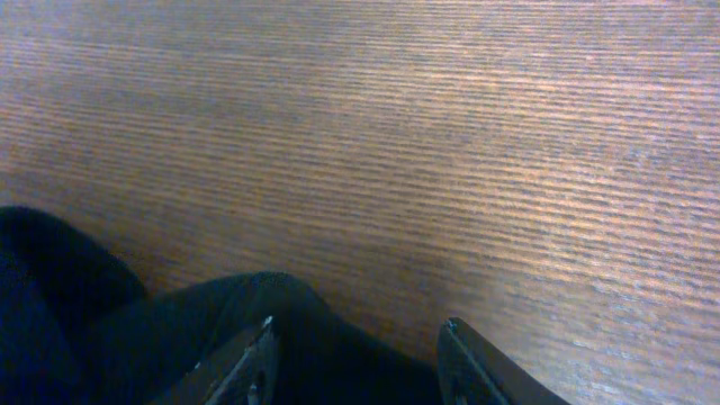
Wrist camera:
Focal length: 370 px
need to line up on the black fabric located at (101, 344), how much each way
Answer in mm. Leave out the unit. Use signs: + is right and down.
-76, 12

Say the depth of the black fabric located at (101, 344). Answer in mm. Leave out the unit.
107

